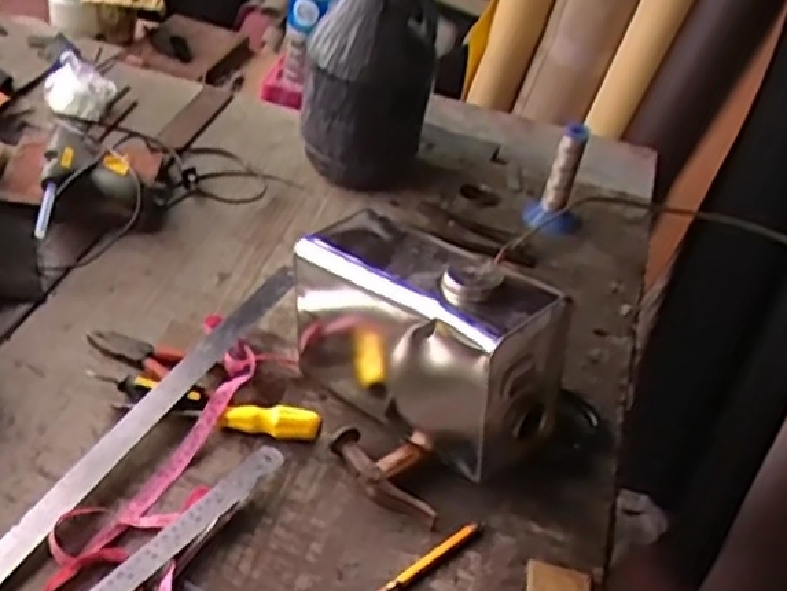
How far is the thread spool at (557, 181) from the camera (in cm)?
109.5
